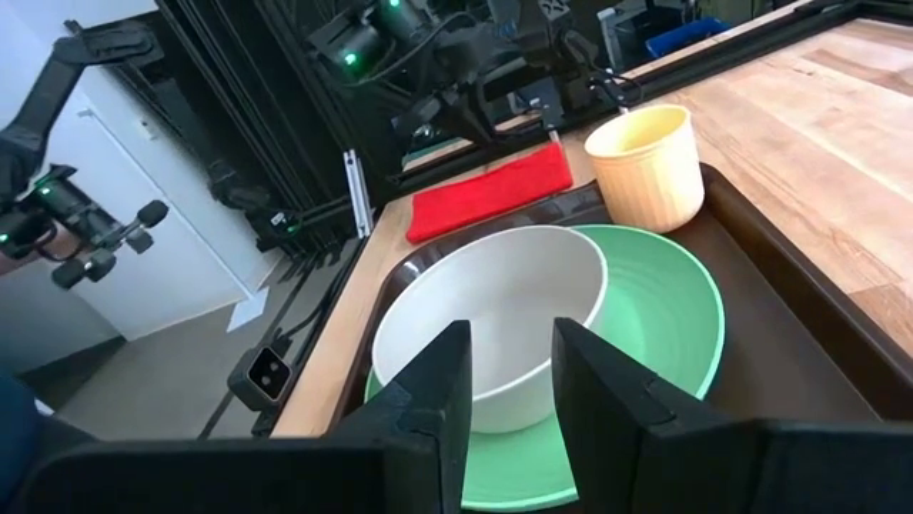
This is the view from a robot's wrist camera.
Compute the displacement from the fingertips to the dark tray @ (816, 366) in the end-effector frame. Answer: Looks like 18.6 cm to the right, 9.0 cm down and 12.2 cm forward.
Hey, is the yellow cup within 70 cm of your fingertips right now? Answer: yes
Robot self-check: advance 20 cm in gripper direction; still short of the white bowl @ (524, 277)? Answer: yes
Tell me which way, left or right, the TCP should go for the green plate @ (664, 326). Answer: Going by the photo, right.
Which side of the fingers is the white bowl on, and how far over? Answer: Should be 3.9 cm to the right.
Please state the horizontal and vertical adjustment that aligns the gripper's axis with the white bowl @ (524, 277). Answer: The alignment correction needed for the white bowl @ (524, 277) in the gripper frame is 3.9 cm to the right and 9.5 cm down.
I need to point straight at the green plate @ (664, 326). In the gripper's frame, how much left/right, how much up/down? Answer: To line the gripper up with the green plate @ (664, 326) in its own frame, it should move 12.3 cm to the right and 9.6 cm down.
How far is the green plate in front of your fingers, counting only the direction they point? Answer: 17.8 cm along the approach axis.
